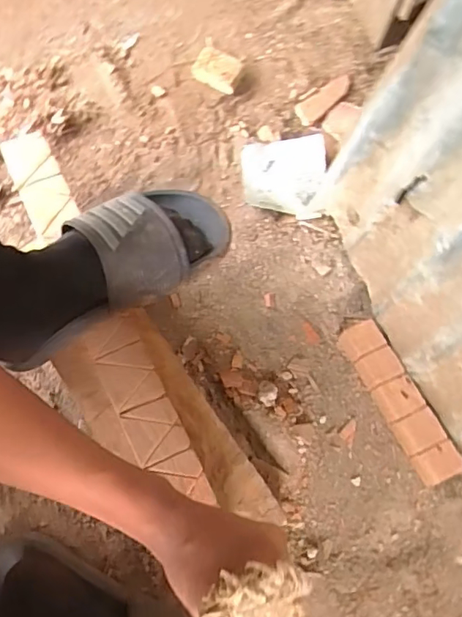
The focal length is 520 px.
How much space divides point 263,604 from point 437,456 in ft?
1.12

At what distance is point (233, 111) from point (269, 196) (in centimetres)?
15.0

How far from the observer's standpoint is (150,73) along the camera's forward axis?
30.26 inches

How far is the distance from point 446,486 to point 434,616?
12.9cm

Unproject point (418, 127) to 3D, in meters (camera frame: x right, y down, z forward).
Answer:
(0.181, -0.177, 0.524)

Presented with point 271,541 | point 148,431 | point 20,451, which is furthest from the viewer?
point 148,431

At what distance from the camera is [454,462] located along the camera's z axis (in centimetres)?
57.0

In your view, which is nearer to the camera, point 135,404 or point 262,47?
point 135,404

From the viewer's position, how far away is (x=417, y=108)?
51.0cm

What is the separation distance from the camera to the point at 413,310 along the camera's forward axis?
58.0 centimetres

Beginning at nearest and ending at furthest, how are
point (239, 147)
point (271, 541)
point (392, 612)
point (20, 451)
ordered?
point (20, 451) < point (271, 541) < point (392, 612) < point (239, 147)

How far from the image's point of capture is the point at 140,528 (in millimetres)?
339

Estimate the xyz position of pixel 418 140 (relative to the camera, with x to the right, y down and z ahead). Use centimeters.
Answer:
(18.4, -16.7, 53.2)

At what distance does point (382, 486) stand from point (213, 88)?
585 millimetres

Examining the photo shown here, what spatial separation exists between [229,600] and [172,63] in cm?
73.8

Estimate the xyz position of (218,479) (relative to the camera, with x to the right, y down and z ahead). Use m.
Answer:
(-0.013, 0.166, 0.505)

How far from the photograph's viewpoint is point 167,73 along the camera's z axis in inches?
30.28

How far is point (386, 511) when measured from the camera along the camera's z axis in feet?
1.88

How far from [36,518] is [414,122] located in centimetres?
54.5

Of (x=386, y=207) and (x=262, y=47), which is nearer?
(x=386, y=207)

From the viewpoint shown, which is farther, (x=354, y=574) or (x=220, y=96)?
(x=220, y=96)

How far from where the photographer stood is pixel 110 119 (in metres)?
0.72

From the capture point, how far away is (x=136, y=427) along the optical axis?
18.87 inches
